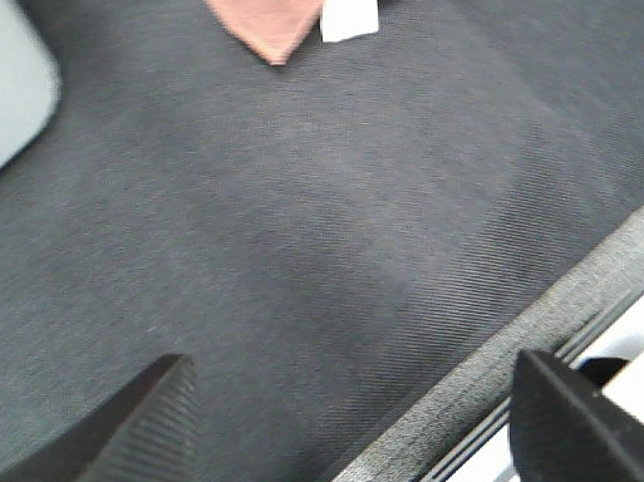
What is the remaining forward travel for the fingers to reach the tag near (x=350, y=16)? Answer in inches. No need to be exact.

11 in.

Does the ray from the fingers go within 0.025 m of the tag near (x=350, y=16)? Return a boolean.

false

